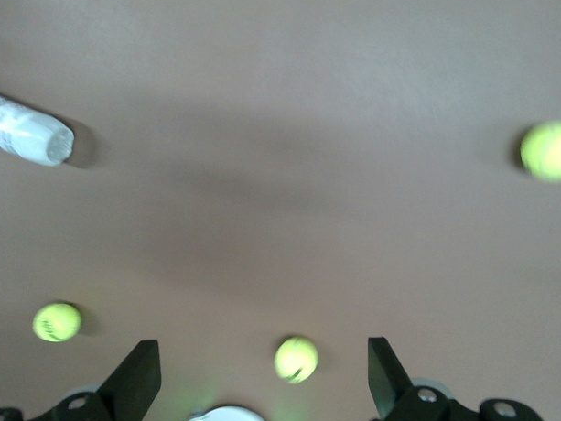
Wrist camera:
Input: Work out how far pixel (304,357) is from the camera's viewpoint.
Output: 58.2 cm
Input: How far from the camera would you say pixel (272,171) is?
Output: 53.9 cm
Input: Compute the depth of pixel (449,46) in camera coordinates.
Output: 45.0 cm
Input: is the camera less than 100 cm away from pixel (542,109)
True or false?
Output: true
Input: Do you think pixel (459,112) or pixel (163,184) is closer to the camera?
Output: pixel (459,112)
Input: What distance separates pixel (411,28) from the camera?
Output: 45.1 cm
